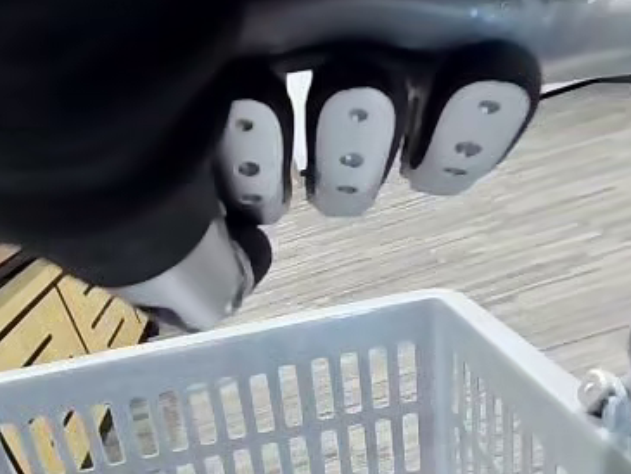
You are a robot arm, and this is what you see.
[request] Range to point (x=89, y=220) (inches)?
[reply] 2.6
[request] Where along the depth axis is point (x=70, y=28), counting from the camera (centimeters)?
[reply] 5.0
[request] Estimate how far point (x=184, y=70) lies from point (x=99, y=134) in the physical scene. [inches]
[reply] 0.5
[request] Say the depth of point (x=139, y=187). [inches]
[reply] 2.6
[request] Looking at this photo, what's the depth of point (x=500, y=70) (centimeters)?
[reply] 7.4
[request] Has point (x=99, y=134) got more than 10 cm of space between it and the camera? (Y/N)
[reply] N.
